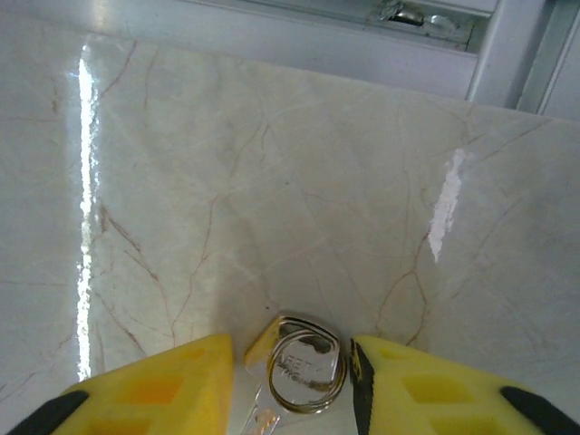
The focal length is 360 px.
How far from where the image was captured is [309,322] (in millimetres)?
91

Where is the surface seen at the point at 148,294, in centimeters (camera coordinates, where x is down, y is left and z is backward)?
(2.0, 3.6, -9.2)

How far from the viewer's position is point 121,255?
0.294 feet

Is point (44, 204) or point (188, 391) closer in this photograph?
point (188, 391)

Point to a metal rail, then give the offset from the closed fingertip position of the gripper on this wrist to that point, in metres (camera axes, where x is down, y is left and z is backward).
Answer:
(426, 18), offset (-0.082, -0.032, 0.009)

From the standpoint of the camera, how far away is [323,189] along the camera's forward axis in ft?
0.265

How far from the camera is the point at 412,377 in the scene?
69 mm

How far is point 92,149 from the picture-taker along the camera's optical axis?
8.2 cm

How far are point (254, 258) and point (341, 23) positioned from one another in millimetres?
59

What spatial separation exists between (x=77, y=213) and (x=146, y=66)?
40 mm

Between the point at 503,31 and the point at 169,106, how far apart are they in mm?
79

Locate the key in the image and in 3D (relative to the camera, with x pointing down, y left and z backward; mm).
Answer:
(304, 362), at (38, -5, -94)

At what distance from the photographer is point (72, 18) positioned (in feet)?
0.251

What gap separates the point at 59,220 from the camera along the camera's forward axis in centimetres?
8.8

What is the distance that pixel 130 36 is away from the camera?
0.077 metres

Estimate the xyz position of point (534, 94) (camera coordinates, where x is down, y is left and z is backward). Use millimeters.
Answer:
(-30, -60, -86)

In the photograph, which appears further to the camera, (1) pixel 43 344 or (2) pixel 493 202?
(1) pixel 43 344

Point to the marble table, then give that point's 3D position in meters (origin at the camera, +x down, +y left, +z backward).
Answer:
(272, 181), at (-0.008, 0.003, -0.081)
